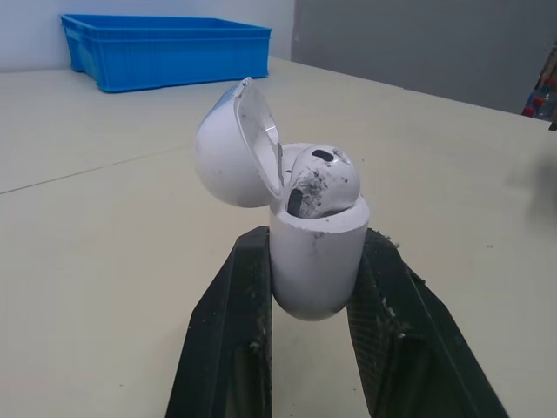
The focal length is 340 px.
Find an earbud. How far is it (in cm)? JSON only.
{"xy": [324, 187], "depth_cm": 6.4}
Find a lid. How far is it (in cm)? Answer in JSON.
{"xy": [238, 150], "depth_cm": 6.3}
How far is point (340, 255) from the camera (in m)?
0.066
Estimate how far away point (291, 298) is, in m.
0.073
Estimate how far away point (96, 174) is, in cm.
26.9
